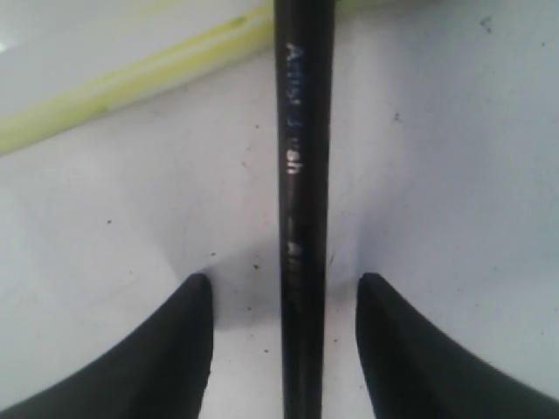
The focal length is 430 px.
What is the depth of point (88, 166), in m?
0.103
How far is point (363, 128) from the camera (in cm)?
10.8
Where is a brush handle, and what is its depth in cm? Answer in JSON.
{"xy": [303, 21], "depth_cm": 7.7}
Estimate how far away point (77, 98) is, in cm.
9.4
